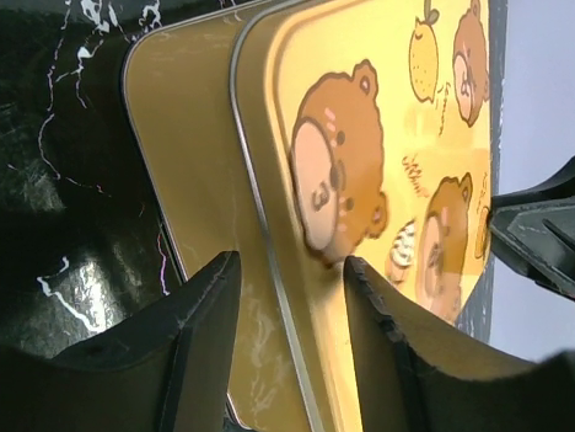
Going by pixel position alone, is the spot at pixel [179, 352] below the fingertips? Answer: Yes.
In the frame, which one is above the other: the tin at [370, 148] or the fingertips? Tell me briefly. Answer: The tin at [370, 148] appears above the fingertips in the frame.
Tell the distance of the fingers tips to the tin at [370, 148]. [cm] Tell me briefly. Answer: Around 4.5 cm to the tin at [370, 148].
